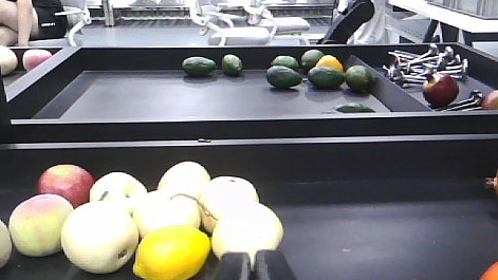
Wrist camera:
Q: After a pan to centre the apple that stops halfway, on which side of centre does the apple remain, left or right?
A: Left.
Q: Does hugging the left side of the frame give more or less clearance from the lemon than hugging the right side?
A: Less.
